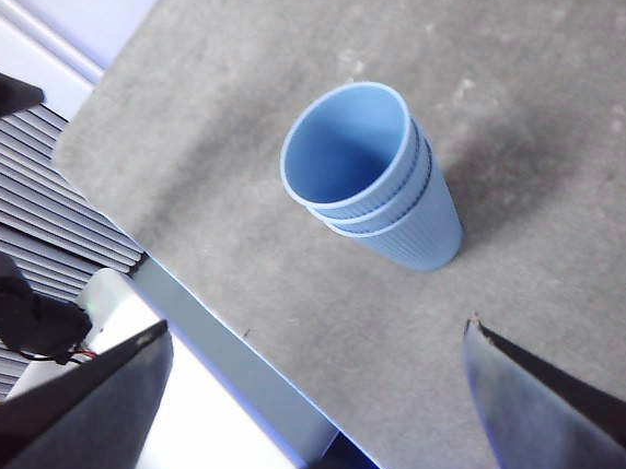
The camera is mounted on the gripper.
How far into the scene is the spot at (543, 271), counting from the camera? 13.3 in
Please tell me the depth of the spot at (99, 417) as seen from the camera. 3.7 in
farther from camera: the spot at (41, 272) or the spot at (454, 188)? The spot at (41, 272)
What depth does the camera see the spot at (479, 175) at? 15.4 in
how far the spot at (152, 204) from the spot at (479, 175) 15.3 in
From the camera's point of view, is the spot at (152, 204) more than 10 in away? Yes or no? Yes
